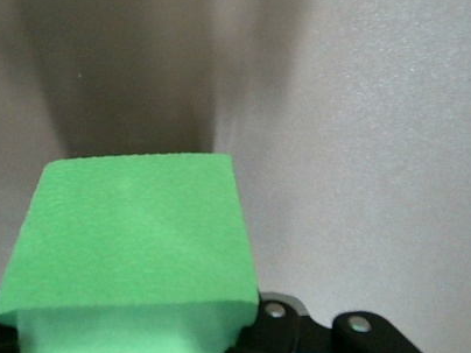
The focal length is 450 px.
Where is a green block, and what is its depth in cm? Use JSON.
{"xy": [127, 288], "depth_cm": 10.2}
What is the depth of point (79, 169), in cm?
14.3
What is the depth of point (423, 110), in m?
0.16
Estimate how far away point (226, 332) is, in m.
0.10
